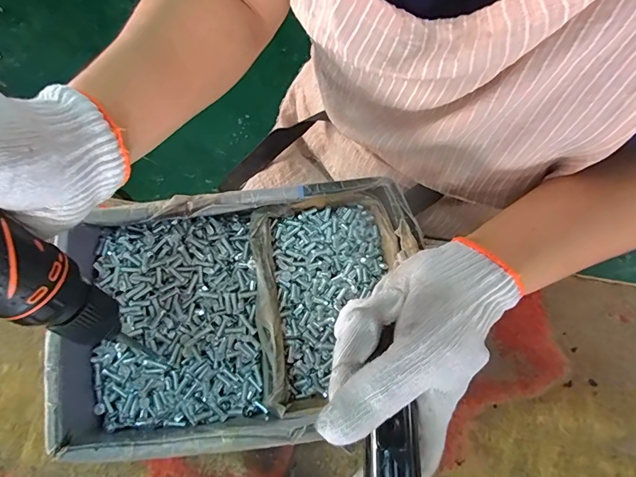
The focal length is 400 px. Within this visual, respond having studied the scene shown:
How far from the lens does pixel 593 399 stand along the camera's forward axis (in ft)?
1.025

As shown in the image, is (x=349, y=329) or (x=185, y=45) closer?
(x=349, y=329)

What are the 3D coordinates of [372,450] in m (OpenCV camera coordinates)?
(0.029, 0.113, 0.212)

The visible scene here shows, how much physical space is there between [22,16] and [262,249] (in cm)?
159.7

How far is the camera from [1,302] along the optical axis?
0.182 m

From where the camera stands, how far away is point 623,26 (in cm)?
17.0

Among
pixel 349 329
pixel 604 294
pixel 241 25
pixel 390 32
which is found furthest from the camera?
pixel 604 294

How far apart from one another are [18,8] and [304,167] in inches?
60.16

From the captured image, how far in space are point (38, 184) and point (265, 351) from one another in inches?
7.20

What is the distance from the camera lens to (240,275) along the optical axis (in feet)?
1.048

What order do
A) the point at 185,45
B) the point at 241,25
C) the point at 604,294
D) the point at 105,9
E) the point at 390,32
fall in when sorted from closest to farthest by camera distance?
the point at 390,32, the point at 185,45, the point at 241,25, the point at 604,294, the point at 105,9

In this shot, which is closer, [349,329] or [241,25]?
[349,329]

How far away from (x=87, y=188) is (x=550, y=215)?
272 millimetres

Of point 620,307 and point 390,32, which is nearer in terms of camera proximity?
point 390,32

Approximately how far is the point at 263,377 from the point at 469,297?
16.3cm

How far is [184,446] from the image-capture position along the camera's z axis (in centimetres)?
25.2

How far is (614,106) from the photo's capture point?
0.201m

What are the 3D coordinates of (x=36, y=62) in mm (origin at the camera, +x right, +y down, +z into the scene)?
(-929, -580, 1315)

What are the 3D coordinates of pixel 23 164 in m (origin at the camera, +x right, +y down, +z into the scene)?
(-0.119, -0.030, 0.161)

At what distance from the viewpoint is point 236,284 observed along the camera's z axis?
1.048 feet

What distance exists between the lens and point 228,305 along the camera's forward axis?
0.311 m

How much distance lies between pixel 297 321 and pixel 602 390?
0.811 feet

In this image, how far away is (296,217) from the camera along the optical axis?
0.325 metres
